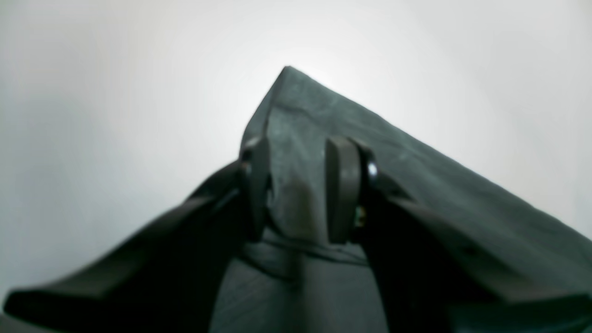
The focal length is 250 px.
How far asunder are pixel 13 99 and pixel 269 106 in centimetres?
15.2

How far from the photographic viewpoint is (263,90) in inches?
6.82

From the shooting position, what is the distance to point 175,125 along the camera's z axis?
6.30 inches

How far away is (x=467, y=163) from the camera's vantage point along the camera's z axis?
0.194 meters

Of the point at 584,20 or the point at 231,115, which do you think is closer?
the point at 231,115

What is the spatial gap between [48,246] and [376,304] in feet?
0.652

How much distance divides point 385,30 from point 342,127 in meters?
0.090

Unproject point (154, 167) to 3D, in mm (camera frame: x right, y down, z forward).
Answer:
(-90, -1, 154)

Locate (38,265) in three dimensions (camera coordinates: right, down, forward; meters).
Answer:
(-0.146, 0.053, 0.136)

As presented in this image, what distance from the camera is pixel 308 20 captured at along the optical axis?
187 millimetres

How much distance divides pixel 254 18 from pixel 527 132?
0.779 ft

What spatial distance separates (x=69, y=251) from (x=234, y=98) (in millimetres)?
131

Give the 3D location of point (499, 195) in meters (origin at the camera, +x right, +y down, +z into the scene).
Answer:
(0.156, 0.021, 0.196)

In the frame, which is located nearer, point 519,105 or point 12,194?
point 12,194

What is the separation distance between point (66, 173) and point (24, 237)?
4.1 cm

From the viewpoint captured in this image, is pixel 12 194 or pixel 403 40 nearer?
pixel 12 194

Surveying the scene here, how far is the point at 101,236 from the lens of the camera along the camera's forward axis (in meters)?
0.144

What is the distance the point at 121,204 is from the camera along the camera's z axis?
0.486ft

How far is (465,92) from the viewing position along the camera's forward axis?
0.663 feet

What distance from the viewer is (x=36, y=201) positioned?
5.53 inches

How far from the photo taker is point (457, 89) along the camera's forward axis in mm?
201
